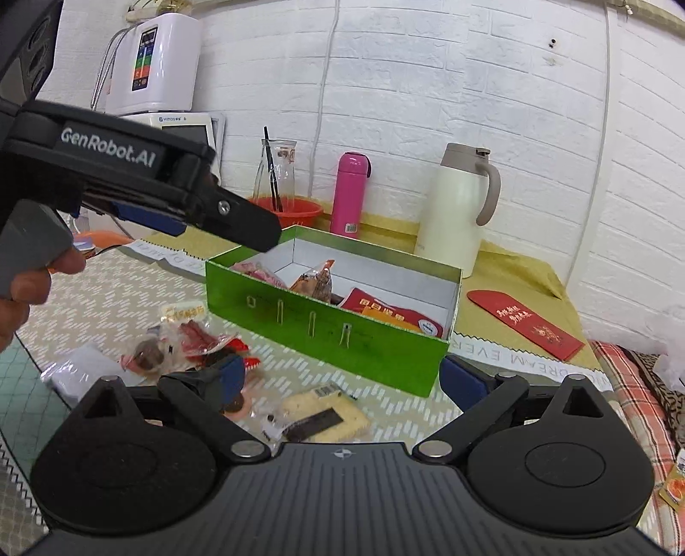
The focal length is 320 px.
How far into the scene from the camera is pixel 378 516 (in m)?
0.038

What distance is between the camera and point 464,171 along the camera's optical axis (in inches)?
21.08

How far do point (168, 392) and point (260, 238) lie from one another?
80mm

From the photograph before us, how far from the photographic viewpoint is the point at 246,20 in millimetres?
651

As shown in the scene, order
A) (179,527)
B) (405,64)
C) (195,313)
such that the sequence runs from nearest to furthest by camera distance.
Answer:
1. (179,527)
2. (195,313)
3. (405,64)

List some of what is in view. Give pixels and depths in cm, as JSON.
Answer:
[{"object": "cracker packet", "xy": [330, 415], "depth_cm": 23.9}]

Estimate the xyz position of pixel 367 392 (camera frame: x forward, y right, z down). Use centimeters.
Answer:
(28.7, 2.3, 10.8)

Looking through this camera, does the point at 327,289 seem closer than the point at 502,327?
Yes

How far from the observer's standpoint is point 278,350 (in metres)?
0.328

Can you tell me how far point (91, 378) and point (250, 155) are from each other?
2.399ft

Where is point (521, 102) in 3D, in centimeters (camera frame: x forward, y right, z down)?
(53.3, 38.2, -37.6)

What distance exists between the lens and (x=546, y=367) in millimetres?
346

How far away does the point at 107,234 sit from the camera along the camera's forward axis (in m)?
0.726

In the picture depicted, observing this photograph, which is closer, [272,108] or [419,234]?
[419,234]

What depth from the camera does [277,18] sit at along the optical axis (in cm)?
62.8

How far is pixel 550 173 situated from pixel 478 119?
0.198 meters

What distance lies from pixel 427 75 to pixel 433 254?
400mm

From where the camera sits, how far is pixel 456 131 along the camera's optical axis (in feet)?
2.000
